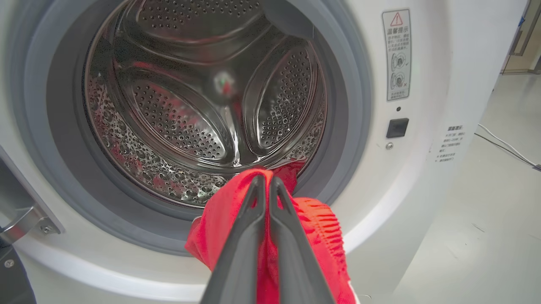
**Question:** Q: distance between pixel (70, 248) and the shiny steel drum near (189, 106)?
A: 17 centimeters
B: 36 centimeters
**Answer:** B

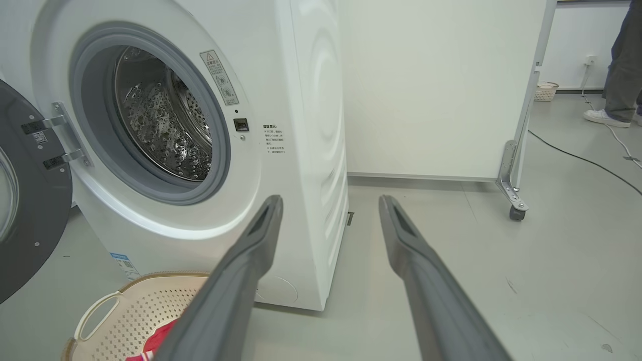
**Question:** Q: distance between the white panel near (427, 90) and the metal hinge near (72, 138)?
A: 62 centimeters
B: 93 centimeters
**Answer:** B

